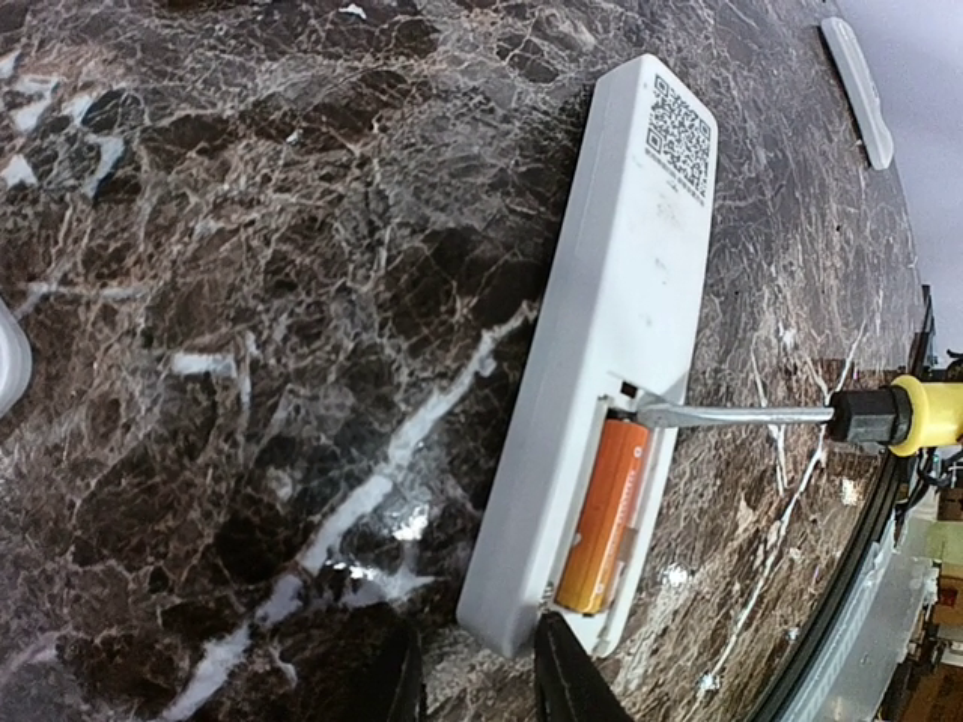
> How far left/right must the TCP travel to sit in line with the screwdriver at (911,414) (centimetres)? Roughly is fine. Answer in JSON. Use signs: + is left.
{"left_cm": -10}
